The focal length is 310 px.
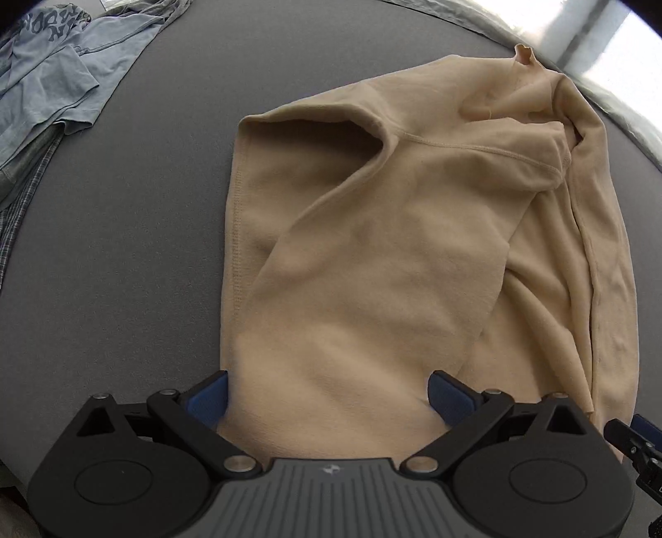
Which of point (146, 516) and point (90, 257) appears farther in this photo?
point (90, 257)

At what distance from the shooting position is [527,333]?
17.4cm

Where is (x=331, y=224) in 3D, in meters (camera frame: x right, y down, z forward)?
(0.001, -0.043, 0.168)

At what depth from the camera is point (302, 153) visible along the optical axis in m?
0.192

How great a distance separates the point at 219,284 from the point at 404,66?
0.890ft

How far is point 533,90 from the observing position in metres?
0.193

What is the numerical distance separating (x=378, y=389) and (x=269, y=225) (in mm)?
112

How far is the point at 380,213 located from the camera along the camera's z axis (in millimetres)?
177

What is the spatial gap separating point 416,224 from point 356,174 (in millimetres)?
48

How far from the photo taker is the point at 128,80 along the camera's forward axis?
228 millimetres

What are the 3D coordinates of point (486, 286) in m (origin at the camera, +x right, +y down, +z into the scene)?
(0.094, -0.009, 0.170)

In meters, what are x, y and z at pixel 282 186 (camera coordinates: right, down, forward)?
(-0.030, -0.074, 0.187)

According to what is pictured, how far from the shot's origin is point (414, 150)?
18.1 centimetres

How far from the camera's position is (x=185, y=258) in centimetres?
18.3

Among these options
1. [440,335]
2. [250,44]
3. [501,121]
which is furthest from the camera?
[250,44]

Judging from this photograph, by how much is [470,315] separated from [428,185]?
0.087m

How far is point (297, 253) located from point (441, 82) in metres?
0.185

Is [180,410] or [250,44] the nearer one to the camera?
[180,410]

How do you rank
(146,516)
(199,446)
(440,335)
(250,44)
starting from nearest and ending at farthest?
(146,516) → (199,446) → (440,335) → (250,44)

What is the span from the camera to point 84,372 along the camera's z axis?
162 mm

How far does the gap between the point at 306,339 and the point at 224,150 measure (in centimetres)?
15.6

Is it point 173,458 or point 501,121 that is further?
point 501,121

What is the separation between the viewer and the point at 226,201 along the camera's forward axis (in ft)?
0.633
